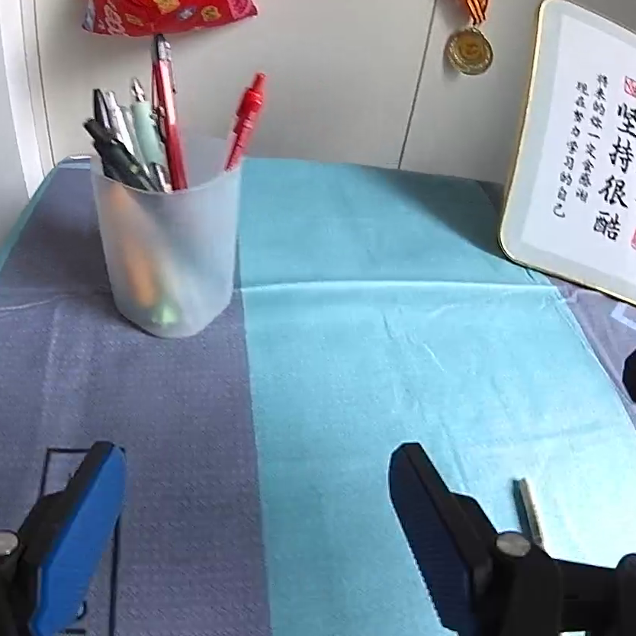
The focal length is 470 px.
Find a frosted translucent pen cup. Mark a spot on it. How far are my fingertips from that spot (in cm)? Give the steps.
Where the fingertips would meet: at (263, 452), depth ≈ 13.1 cm
Frosted translucent pen cup: at (169, 246), depth ≈ 22.0 cm
Forward = object depth - fingertip depth = 22.0 - 13.1 = 8.9 cm
Right of the fingertips ≈ -4.5 cm
Down from the fingertips ≈ -7.5 cm
Total distance = sqrt(forward^2 + right^2 + down^2) = sqrt(8.9^2 + (-4.5)^2 + (-7.5)^2) = 12.5 cm
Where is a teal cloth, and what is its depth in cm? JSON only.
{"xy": [390, 326], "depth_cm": 28.5}
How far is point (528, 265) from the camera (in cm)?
34.4
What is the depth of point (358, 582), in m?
0.18
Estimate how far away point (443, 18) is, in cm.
48.7
